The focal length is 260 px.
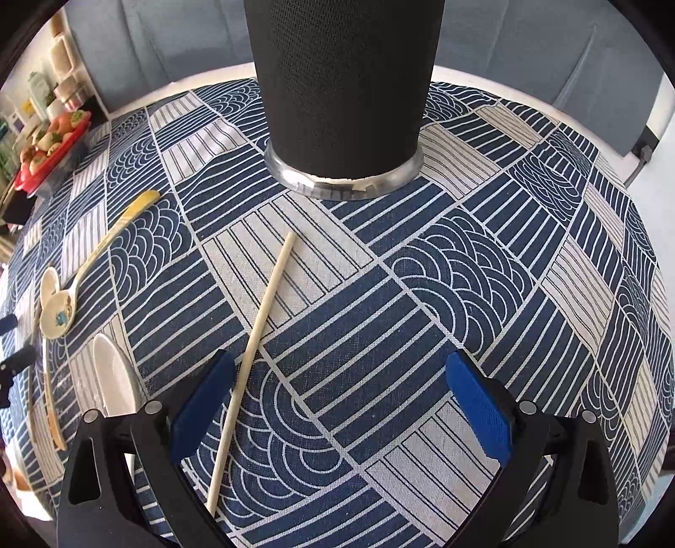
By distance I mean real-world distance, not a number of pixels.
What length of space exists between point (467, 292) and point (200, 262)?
15.1 centimetres

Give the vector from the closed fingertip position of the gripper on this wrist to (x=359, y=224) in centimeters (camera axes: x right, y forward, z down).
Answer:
(1.2, 1.7, -6.8)

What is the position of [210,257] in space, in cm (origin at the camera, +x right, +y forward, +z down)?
(-7.3, 13.9, -1.3)

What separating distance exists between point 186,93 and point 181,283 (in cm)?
33.3

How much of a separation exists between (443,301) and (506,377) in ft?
0.179

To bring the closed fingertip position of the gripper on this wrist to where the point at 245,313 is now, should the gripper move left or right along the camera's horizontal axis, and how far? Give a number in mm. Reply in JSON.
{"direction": "left", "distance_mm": 47}

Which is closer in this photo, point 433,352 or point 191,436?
point 191,436

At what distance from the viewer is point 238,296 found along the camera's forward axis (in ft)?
0.421

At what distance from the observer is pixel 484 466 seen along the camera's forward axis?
87 millimetres

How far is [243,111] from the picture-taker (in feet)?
0.700

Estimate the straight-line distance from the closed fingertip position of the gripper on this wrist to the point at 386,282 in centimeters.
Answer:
4.3

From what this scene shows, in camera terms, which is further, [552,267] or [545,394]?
[552,267]

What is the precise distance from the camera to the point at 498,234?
14.3 centimetres

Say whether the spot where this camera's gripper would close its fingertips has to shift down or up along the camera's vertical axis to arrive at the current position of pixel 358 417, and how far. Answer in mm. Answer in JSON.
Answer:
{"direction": "down", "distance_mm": 24}

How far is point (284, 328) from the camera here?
12.1 cm

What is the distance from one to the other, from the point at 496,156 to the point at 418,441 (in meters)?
0.226

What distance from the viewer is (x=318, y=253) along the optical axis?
0.138 meters

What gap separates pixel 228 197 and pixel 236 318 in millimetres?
87

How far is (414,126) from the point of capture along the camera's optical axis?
0.434 feet

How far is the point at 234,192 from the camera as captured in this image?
0.161 m

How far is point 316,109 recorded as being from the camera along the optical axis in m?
0.108

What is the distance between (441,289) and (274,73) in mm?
141

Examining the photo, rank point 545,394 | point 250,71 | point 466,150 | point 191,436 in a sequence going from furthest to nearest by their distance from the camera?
point 250,71, point 466,150, point 545,394, point 191,436

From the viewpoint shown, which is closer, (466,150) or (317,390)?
(317,390)

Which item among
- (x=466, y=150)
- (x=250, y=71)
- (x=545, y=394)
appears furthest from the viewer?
(x=250, y=71)

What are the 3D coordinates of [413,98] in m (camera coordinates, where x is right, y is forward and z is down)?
(0.041, 0.108, -0.097)

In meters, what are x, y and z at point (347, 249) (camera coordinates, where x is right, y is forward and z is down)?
(0.006, 0.139, -0.017)
